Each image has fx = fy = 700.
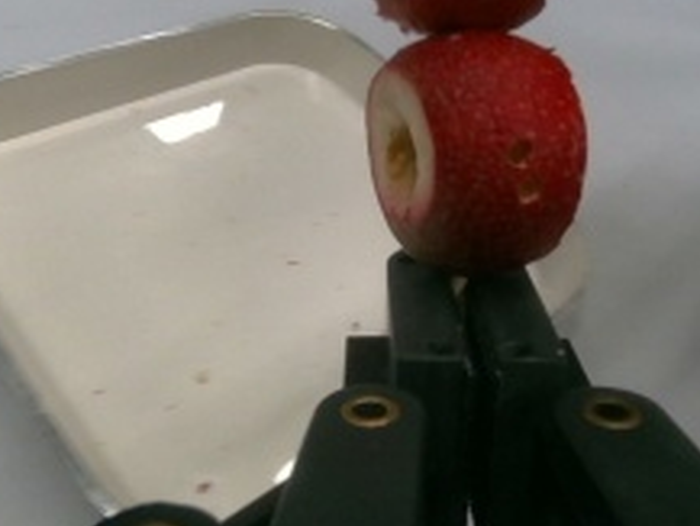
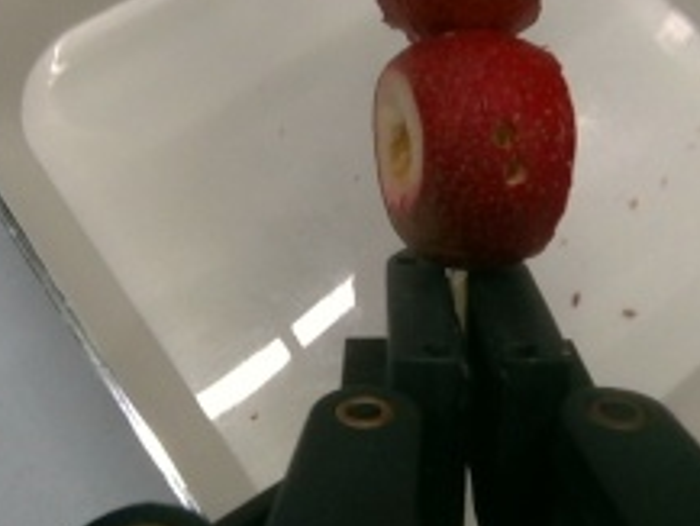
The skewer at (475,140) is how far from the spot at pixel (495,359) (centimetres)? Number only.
2.5
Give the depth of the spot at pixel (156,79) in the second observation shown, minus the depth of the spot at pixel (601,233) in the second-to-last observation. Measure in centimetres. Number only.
-9.2
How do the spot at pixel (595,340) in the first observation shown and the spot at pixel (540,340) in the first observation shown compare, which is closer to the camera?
spot at pixel (540,340) in the first observation shown
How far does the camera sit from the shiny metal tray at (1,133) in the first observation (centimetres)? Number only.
20.4
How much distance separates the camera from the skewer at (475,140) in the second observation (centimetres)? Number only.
7.9
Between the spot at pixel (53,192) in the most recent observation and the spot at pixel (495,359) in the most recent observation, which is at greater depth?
spot at pixel (53,192) in the most recent observation
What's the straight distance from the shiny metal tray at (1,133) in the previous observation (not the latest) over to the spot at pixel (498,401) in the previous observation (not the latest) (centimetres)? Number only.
18.1
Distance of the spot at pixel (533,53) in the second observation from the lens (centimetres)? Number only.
8.2
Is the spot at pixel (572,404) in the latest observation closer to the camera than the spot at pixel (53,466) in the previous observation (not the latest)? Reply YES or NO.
YES.
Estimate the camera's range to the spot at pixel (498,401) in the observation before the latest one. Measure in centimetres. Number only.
7.5
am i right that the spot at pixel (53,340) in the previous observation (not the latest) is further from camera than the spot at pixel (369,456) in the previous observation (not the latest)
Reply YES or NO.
YES.
